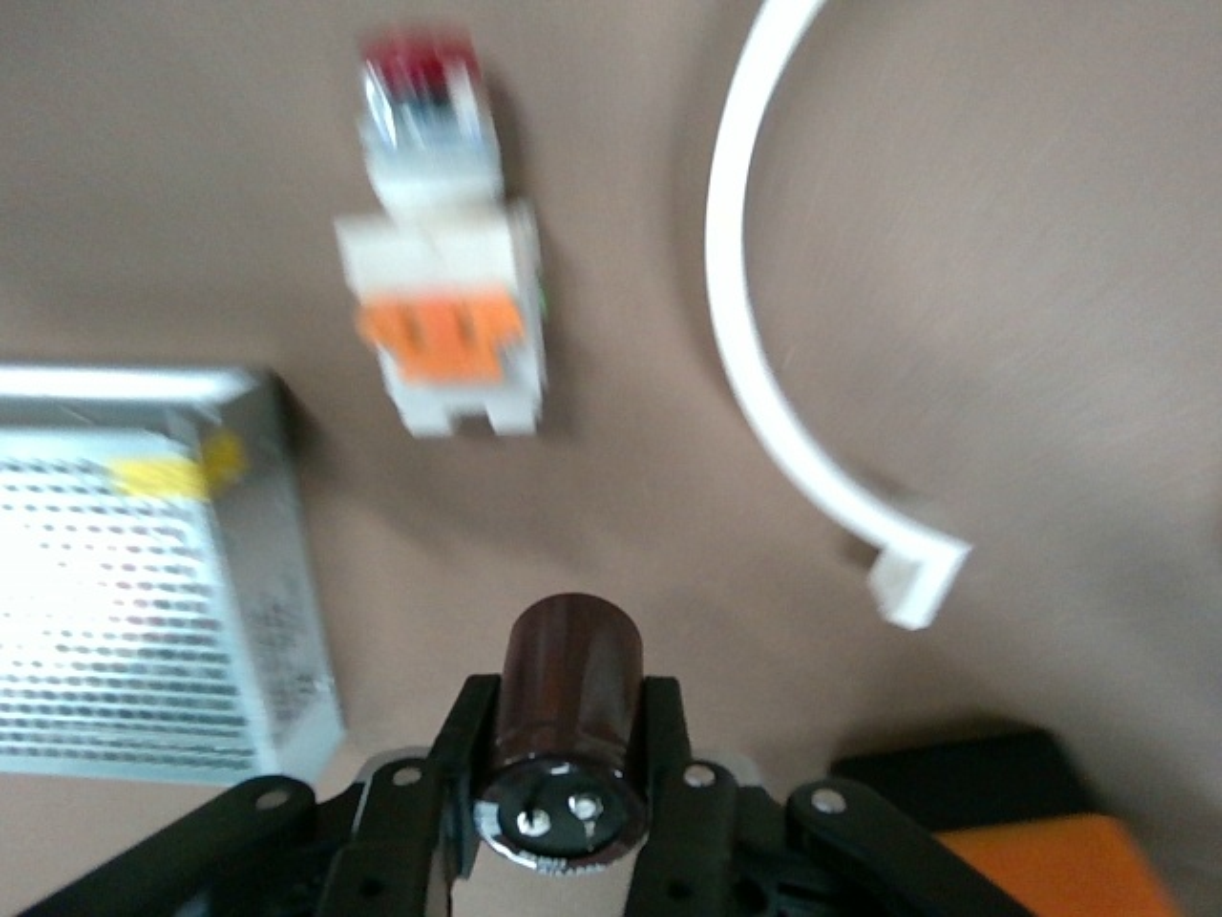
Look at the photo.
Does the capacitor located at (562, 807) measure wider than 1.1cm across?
Yes
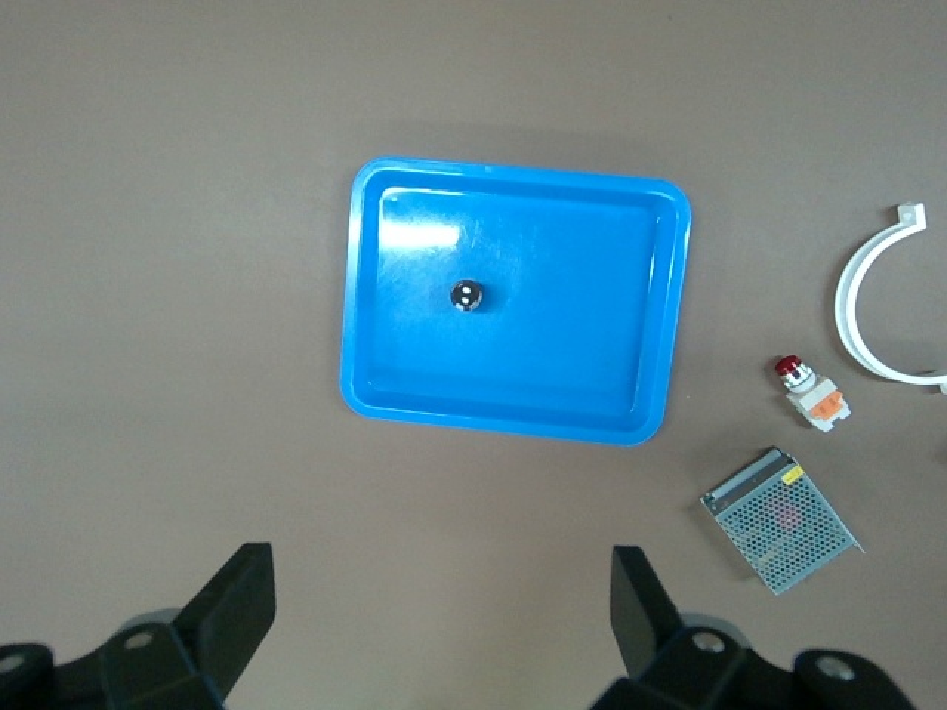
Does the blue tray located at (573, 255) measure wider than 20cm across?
Yes
